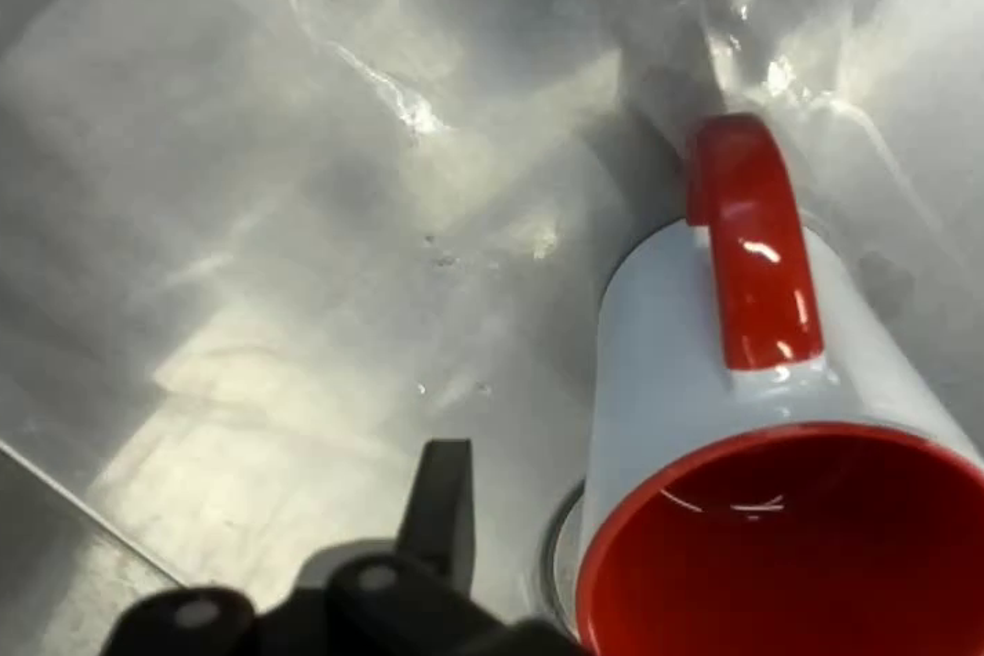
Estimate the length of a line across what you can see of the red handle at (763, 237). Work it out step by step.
Real size ≈ 1.6 cm
Endpoints: (711, 250), (800, 229)
Size in pixels = √((800 - 711)² + (250 - 229)²) = 91 px
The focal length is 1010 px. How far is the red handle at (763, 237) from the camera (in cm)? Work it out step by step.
Distance from the camera = focal length · real size / size in pixels = 1010 · 1.6 / 91 = 17.8 cm
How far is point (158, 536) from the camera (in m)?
0.334
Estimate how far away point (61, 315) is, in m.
0.291
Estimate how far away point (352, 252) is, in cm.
28.0
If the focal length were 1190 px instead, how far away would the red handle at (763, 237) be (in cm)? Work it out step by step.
Distance from the camera = focal length · real size / size in pixels = 1190 · 1.6 / 91 = 20.9 cm
